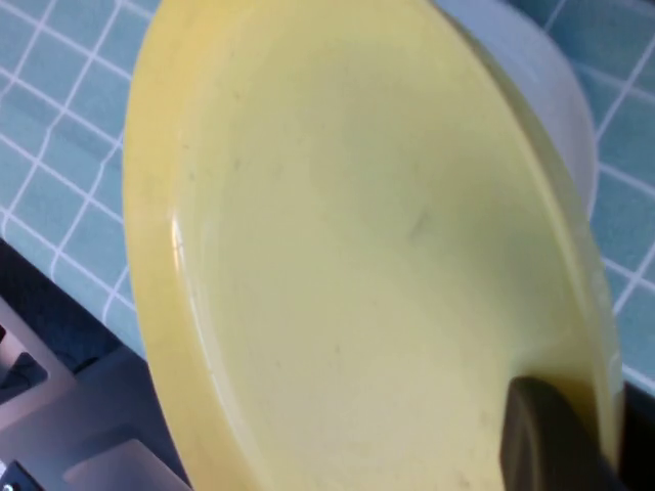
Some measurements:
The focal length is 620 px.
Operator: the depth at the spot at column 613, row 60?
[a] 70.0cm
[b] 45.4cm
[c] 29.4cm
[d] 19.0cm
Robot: [c] 29.4cm
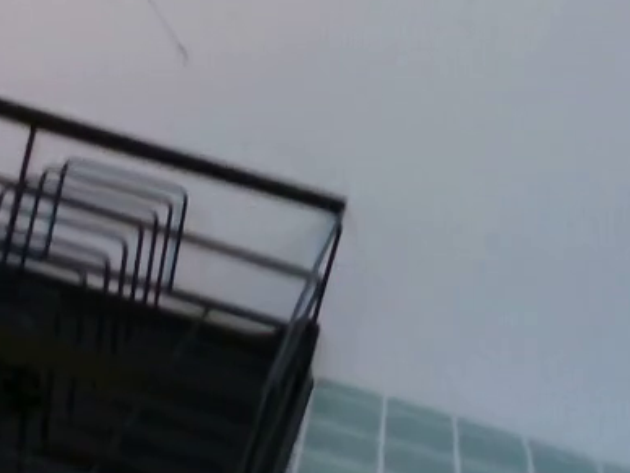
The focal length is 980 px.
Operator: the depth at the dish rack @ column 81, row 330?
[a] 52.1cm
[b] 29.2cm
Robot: [a] 52.1cm
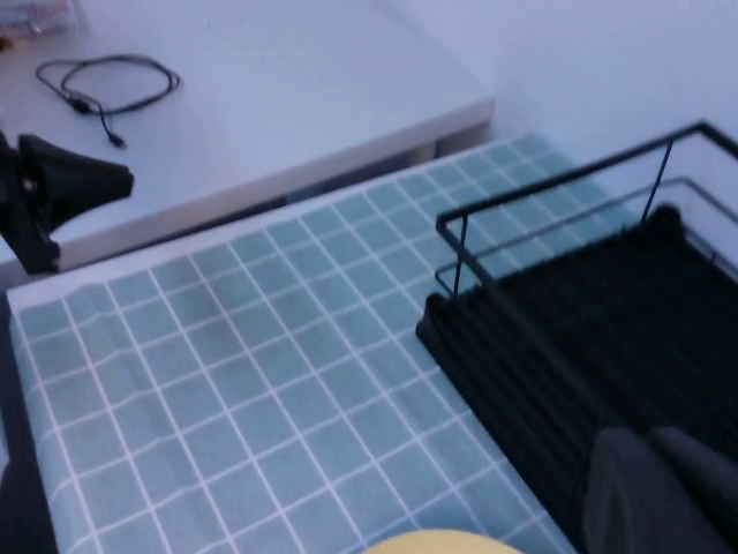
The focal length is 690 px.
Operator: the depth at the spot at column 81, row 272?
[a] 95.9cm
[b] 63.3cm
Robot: [b] 63.3cm
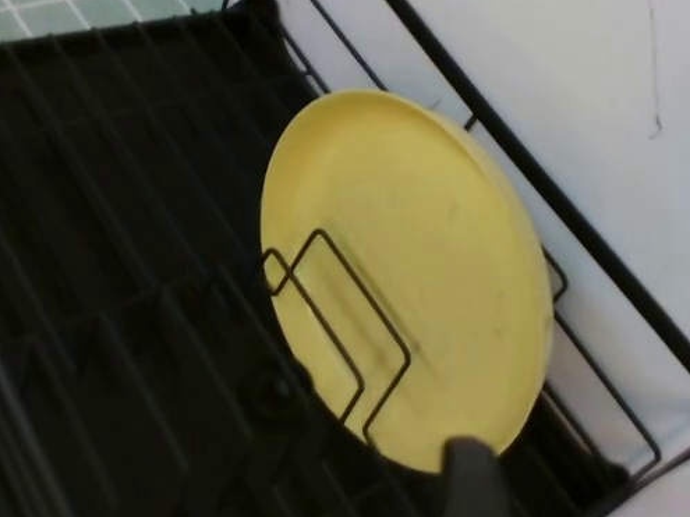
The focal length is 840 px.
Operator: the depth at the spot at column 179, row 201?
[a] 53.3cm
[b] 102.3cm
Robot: [a] 53.3cm
